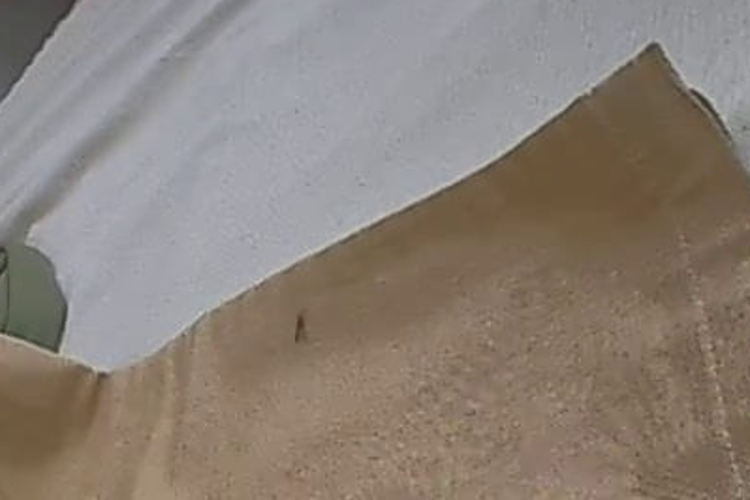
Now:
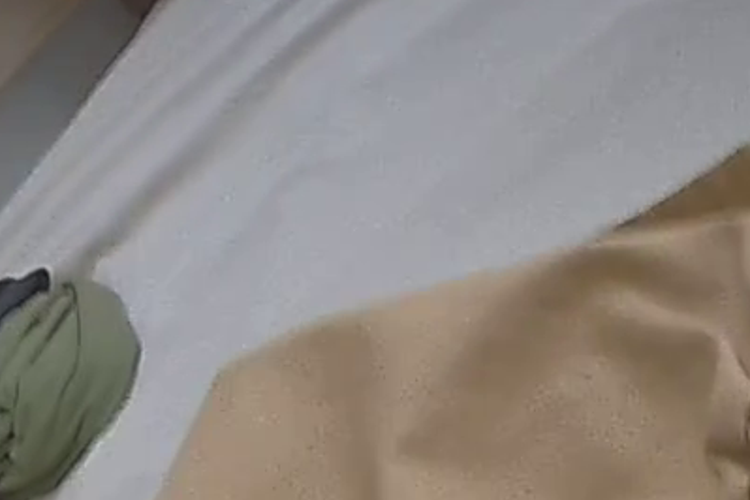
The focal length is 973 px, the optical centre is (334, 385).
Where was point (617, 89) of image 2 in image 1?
[500, 51]
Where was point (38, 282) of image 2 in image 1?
out of view
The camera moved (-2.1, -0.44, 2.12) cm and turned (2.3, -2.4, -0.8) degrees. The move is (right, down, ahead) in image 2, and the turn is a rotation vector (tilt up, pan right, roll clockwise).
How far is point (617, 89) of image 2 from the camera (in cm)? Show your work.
Same point in image 1: (500, 51)
Lens distortion: too large to triangulate
Estimated depth ~ 31.5 cm
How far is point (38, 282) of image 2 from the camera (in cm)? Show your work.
Same point in image 1: out of view, so can't triangulate
Estimated depth ~ 56.1 cm
